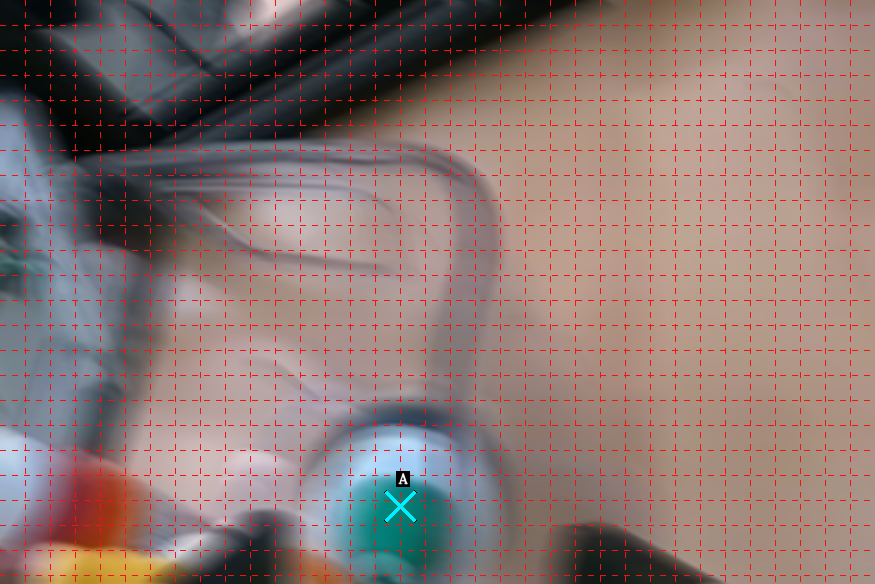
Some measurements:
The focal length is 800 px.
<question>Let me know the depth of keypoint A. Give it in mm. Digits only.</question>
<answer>123</answer>
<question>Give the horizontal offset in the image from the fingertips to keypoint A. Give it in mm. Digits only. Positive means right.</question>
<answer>-4</answer>
